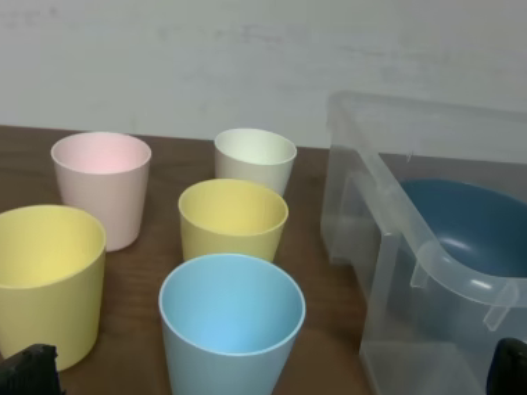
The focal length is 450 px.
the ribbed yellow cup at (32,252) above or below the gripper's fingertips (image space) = above
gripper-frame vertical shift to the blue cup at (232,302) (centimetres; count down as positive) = 10
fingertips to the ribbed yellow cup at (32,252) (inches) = 10
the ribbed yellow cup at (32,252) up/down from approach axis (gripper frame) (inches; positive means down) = 3
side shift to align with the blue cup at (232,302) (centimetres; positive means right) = -2
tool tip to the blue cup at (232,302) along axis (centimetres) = 15
